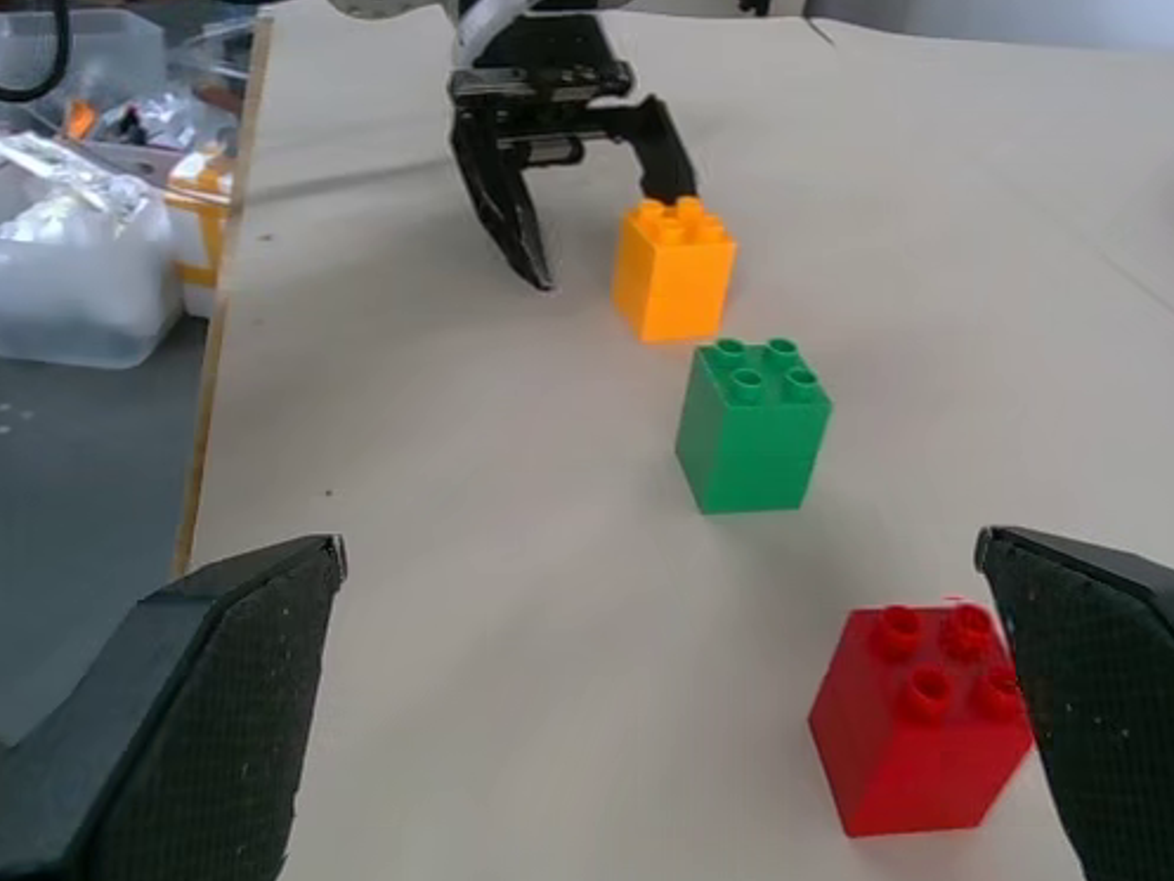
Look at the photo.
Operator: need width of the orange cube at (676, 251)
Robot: 4.1 cm
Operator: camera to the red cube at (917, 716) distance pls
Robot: 17.4 cm
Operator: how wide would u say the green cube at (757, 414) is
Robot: 4.3 cm
